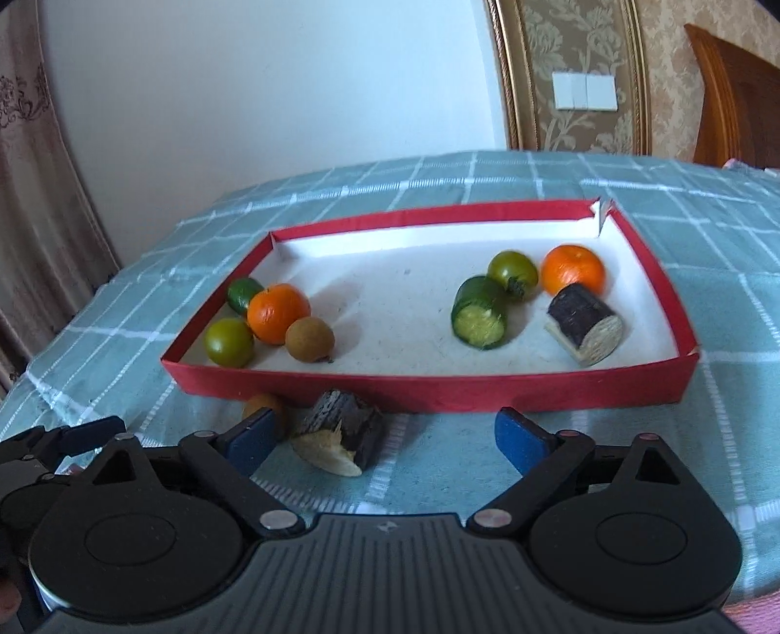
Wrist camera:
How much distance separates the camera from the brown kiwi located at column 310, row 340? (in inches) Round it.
approximately 8in
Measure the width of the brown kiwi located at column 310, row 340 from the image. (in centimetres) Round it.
approximately 3cm
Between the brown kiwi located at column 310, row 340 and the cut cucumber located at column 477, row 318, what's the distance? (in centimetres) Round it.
approximately 10cm
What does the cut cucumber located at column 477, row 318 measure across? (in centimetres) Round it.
approximately 3cm
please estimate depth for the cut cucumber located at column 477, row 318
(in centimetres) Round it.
approximately 20cm
